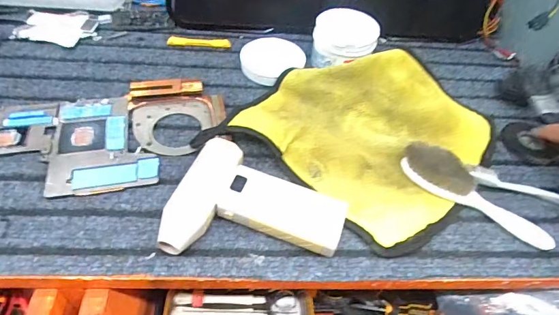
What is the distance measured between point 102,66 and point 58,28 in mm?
97

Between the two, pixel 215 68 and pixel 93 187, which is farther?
pixel 215 68

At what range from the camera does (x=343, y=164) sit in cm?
37.4

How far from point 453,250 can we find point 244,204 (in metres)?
0.188

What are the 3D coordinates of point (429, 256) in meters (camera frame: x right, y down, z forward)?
(0.129, 0.086, 0.331)

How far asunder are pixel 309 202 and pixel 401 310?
0.686 feet

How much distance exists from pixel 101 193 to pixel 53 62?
21.6 cm

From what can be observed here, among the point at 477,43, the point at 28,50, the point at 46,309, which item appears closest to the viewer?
the point at 46,309

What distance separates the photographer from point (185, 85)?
0.433 meters

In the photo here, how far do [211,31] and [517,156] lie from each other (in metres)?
0.406

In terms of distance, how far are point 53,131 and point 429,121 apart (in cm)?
38.9

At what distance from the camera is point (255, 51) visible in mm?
475

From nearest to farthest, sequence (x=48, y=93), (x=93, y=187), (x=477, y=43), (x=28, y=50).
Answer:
1. (x=93, y=187)
2. (x=48, y=93)
3. (x=28, y=50)
4. (x=477, y=43)

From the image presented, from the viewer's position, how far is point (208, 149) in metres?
0.342

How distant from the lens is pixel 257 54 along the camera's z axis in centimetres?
47.1

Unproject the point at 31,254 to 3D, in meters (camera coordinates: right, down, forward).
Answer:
(-0.194, 0.076, 0.300)

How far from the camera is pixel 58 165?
35.2cm

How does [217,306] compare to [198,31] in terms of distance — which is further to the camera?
[198,31]

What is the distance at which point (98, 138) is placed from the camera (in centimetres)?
37.3

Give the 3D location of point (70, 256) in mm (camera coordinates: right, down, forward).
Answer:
(-165, 78, 302)

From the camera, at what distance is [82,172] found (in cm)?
34.8

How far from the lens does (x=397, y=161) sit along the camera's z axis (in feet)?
1.274

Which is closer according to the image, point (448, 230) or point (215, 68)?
point (448, 230)
